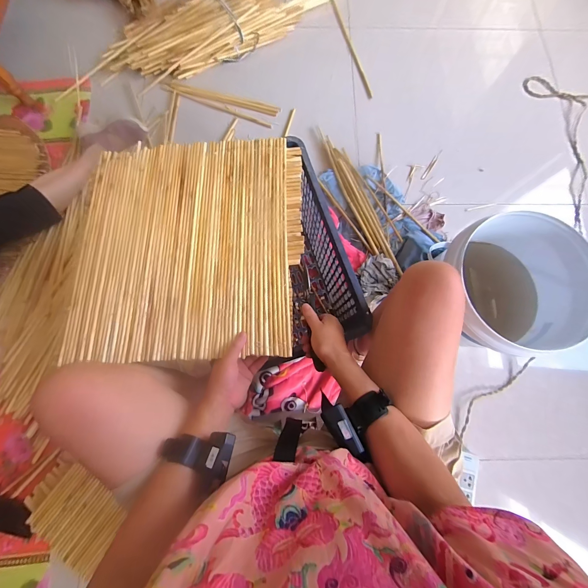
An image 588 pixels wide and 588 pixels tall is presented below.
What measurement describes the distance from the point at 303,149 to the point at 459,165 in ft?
2.345

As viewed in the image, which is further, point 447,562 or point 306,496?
point 306,496

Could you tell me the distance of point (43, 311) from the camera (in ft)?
2.666

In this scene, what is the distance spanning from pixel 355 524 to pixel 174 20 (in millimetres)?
1560

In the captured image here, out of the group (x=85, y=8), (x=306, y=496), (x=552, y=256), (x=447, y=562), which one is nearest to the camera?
(x=447, y=562)

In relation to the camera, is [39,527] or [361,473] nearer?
[361,473]

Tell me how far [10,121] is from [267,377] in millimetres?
1235

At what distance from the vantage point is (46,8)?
1.206 meters

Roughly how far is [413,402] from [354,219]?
652mm

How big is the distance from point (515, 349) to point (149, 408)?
65.0 cm

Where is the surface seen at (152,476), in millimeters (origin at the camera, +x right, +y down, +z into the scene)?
(-192, 248, 368)

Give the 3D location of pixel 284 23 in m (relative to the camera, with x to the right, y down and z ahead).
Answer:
(-0.038, -1.057, 1.059)

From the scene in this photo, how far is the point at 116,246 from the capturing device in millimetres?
566

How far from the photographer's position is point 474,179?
0.993m

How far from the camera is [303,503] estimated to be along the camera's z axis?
0.293 m

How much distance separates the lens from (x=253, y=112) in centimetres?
99.6

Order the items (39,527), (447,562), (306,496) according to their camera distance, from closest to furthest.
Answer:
(447,562)
(306,496)
(39,527)

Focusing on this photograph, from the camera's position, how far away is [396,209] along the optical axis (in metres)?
0.910

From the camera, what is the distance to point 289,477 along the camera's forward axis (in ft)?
1.094

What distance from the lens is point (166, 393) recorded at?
0.436 meters

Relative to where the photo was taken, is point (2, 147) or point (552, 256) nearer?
point (552, 256)

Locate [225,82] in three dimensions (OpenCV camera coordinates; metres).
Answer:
(-0.263, -0.817, 1.045)

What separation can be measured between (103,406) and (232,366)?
182 millimetres
